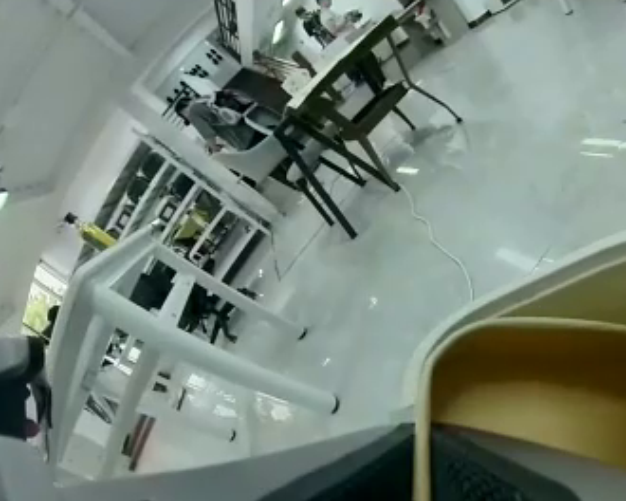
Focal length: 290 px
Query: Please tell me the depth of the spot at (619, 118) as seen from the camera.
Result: 52.2 centimetres.
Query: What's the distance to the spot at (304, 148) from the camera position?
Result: 138.5 centimetres.
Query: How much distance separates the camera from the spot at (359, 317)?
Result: 104.6 centimetres.
